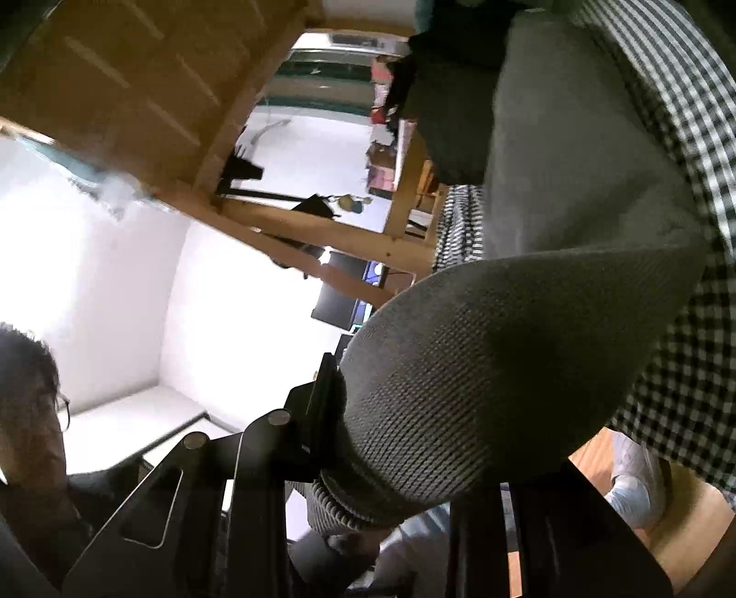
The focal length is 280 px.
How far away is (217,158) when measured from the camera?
854 millimetres

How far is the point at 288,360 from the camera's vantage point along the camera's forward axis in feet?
7.270

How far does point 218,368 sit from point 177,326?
0.592m

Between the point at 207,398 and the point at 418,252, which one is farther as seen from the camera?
the point at 207,398

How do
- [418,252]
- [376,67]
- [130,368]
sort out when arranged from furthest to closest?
[130,368] → [376,67] → [418,252]

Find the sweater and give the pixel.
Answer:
(484, 382)

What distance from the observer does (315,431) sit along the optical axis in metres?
0.084

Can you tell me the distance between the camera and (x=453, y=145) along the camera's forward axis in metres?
0.453

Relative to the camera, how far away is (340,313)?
1.958m

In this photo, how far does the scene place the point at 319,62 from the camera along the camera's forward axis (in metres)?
1.515

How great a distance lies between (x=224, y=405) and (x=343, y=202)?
2.245 m

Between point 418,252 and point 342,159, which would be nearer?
point 418,252

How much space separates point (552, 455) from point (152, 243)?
2.639 meters

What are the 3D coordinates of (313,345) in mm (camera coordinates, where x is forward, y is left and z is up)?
(2194, 431, -364)

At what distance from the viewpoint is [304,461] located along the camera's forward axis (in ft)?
0.239

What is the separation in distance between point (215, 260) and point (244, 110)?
1.665m

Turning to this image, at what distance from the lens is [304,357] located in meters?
2.202

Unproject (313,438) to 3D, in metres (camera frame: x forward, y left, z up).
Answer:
(0.081, 0.017, -0.044)
